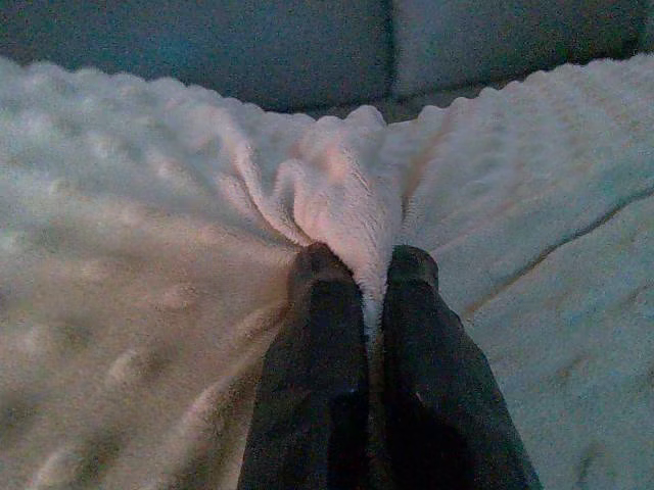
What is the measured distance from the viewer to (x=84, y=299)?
87 millimetres

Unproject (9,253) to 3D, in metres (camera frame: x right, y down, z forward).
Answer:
(-0.071, 0.002, 0.092)

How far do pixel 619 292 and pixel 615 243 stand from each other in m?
0.018

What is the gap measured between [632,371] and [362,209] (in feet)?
0.220

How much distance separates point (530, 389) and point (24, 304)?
0.344 ft

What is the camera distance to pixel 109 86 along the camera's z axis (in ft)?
0.483

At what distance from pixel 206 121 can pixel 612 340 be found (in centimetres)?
13.3

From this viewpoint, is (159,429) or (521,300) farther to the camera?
(521,300)

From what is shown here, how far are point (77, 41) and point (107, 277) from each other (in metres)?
0.442

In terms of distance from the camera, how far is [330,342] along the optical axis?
0.064 meters

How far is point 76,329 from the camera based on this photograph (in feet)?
0.272

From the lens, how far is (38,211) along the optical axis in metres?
0.100

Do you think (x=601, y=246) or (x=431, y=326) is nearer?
(x=431, y=326)

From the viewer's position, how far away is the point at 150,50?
444mm

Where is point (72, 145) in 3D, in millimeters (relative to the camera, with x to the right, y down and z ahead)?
(-74, -29, 117)

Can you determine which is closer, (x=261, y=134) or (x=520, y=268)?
(x=520, y=268)

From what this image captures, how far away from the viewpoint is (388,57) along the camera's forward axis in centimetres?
58.6

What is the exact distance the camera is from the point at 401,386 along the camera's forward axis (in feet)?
0.202

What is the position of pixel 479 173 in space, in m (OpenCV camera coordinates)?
(0.050, -0.025, 0.139)

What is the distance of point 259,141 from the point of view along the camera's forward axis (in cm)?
14.1

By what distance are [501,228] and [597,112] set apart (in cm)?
10.7

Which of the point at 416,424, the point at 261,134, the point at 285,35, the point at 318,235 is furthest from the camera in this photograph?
the point at 285,35

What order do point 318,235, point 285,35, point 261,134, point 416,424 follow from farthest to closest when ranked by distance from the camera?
1. point 285,35
2. point 261,134
3. point 318,235
4. point 416,424
